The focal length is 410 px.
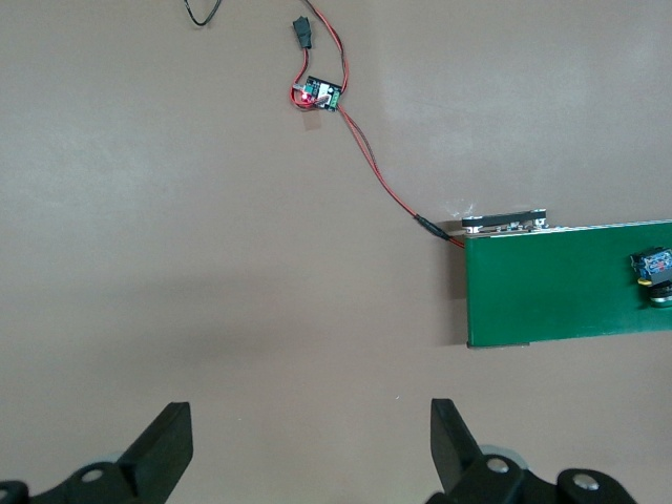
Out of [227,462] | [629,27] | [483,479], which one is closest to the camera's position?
[483,479]

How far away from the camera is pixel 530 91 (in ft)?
1.849

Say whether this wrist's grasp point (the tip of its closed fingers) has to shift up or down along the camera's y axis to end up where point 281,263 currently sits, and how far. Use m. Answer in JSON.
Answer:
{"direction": "up", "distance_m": 0.053}

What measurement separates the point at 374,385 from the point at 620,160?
0.489 metres

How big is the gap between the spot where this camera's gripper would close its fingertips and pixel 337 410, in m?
0.506

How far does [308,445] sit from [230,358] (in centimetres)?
18.8

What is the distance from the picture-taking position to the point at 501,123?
57.0 cm

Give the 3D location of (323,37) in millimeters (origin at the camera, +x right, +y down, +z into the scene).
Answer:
(-21, -300, 553)

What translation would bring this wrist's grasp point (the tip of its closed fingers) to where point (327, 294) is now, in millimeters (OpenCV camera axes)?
(-8, -6, 444)

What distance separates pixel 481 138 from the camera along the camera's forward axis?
22.58 inches

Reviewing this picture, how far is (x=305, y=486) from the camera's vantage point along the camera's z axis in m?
0.659

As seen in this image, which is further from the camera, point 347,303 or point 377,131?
point 347,303

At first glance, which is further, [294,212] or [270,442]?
[270,442]

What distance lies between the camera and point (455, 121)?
1.870ft

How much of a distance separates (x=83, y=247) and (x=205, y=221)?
188 mm

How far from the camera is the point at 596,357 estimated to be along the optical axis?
625mm

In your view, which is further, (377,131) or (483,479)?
(377,131)

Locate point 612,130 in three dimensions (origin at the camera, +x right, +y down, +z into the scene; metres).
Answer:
(0.387, -0.178, 0.571)

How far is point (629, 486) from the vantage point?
659 mm

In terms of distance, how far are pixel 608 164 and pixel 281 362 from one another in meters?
0.561

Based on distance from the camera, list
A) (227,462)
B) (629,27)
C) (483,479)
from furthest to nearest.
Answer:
(227,462)
(629,27)
(483,479)

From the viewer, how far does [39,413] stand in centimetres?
63.8

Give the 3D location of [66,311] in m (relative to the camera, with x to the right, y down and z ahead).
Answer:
(-0.414, 0.083, 0.613)

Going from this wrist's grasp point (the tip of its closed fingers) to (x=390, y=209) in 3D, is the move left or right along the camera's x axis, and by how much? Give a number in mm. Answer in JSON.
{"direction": "right", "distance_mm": 84}

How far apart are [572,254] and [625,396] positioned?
285mm

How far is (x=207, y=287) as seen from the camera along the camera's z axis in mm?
607

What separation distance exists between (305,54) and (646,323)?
0.587 m
